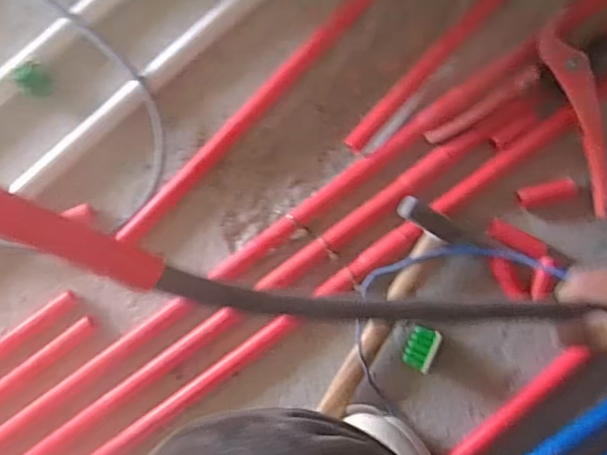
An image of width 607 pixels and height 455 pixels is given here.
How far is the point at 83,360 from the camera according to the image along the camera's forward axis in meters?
0.602

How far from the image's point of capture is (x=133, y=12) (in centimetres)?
63.0

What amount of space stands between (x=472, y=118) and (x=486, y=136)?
0.024m

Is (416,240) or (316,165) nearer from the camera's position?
(416,240)

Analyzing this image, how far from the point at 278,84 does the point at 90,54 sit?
226 millimetres

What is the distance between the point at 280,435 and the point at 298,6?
529mm

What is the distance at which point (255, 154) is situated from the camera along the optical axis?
2.005ft

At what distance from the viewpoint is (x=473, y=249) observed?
552mm

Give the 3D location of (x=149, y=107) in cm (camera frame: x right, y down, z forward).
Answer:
(-17.3, -13.4, 60.5)

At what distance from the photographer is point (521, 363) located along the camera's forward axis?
0.579 meters

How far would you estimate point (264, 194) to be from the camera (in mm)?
617

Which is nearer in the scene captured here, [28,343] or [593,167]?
[593,167]

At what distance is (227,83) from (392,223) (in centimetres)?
24.6

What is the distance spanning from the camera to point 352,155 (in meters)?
0.618

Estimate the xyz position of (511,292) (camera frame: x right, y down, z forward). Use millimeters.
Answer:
(215, 67, 561)

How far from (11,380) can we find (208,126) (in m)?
0.364

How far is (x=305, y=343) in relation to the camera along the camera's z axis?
2.008ft

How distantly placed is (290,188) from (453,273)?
20.3 cm

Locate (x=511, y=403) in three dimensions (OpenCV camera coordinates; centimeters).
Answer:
(21.4, 18.1, 55.8)

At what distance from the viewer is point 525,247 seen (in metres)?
0.562
